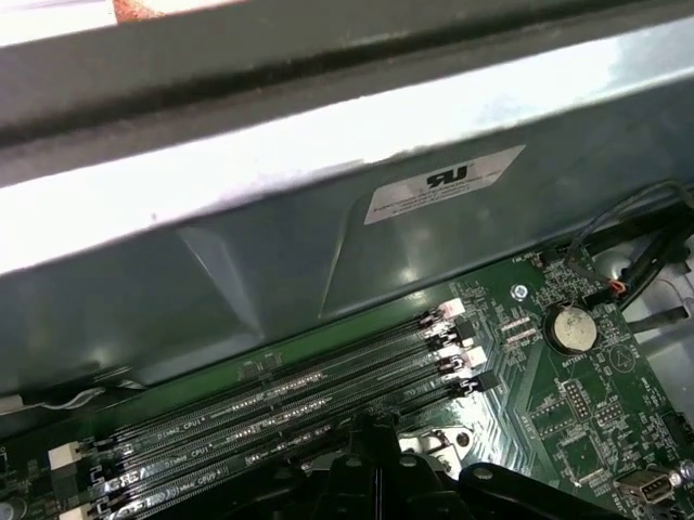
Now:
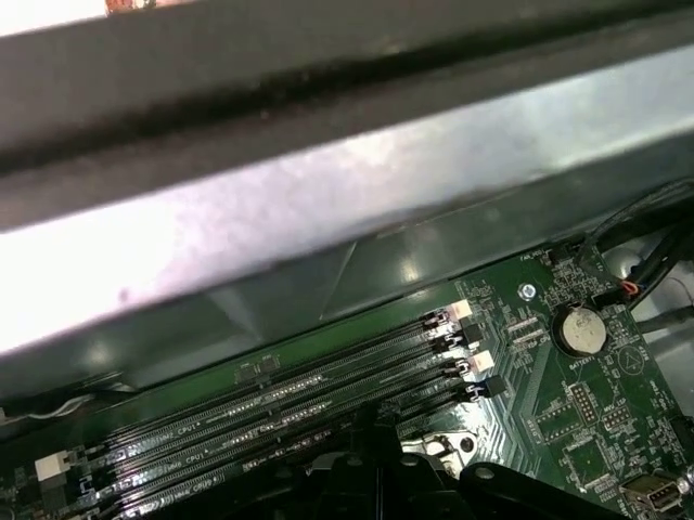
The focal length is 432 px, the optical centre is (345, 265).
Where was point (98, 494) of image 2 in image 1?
[107, 485]
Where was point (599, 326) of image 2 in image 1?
[589, 325]
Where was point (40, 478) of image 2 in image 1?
[53, 467]
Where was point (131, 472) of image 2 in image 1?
[138, 465]
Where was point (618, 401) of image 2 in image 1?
[610, 398]
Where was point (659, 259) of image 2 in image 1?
[649, 261]
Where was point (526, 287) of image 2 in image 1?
[518, 288]
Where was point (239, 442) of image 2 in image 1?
[242, 436]
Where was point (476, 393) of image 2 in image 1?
[470, 388]
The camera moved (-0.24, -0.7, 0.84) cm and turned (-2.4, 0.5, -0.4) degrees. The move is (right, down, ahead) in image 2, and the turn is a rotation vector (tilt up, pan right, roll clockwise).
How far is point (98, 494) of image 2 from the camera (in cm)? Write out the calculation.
Match in image 1: (107, 485)
Lens distortion: small
Corrected for the turn = (107, 485) rotated by (2.4, -0.5, 0.4) degrees = (105, 462)
Disparity in y = 462 - 494 = -32 px
Pixels from centre = 462 - 265 = 197 px
Depth = (focal length · move down - pixels from centre · move ahead) / disparity = (432 · (-0.7) - 197 · 0.84) / (-32) = (-302.4 - 165.48) / (-32) = -467.88 / (-32) = 14.6 cm
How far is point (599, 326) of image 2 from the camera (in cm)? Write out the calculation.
Match in image 1: (589, 325)
Lens distortion: small
Corrected for the turn = (589, 325) rotated by (2.4, -0.5, 0.4) degrees = (582, 308)
Disparity in y = 308 - 326 = -18 px
Pixels from centre = 308 - 265 = 43 px
Depth = (focal length · move down - pixels from centre · move ahead) / disparity = (432 · (-0.7) - 43 · 0.84) / (-18) = (-302.4 - 36.12) / (-18) = -338.52 / (-18) = 18.8 cm
